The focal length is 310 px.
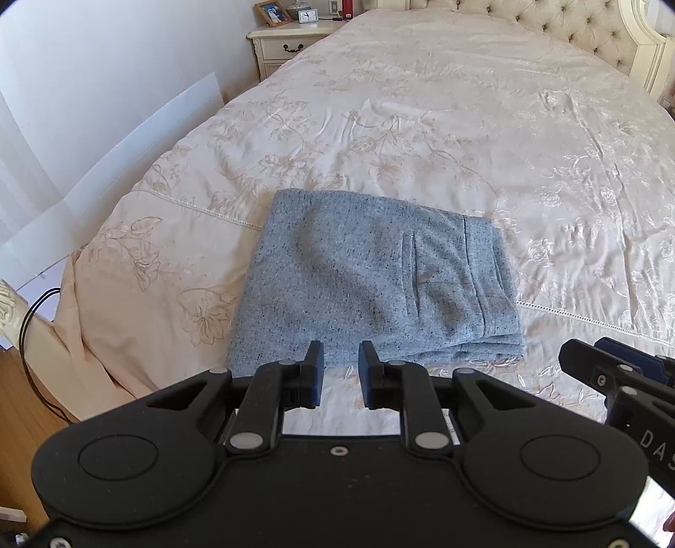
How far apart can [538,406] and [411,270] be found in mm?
281

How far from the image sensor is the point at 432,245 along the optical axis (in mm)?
356

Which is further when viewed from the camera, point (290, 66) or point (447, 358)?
point (290, 66)

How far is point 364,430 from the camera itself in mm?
253

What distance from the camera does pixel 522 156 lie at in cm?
48.1

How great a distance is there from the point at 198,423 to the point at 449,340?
259 millimetres

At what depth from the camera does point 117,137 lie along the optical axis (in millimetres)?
843

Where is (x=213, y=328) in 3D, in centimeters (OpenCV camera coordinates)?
(-14.2, 6.1, 31.8)

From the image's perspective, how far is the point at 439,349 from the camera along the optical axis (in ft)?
0.920

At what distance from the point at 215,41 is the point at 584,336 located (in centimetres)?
167.9

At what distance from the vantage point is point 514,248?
0.369m

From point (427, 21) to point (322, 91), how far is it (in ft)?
2.988

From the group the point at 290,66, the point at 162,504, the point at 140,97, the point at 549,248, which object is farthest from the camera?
the point at 140,97

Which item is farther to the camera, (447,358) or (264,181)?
(264,181)

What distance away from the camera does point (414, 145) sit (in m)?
0.487

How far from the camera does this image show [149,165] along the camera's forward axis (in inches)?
41.10

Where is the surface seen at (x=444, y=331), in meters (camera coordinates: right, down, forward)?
(0.099, 0.056, 0.287)

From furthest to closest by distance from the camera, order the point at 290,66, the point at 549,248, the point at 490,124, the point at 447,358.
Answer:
the point at 290,66 → the point at 490,124 → the point at 549,248 → the point at 447,358

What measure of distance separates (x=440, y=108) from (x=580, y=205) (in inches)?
13.54

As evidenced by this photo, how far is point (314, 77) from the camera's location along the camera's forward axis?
0.655 m

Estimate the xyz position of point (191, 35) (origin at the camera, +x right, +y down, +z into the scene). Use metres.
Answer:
(-0.656, -1.038, 0.935)

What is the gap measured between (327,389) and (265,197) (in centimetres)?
27.5

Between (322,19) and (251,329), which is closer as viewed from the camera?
(251,329)
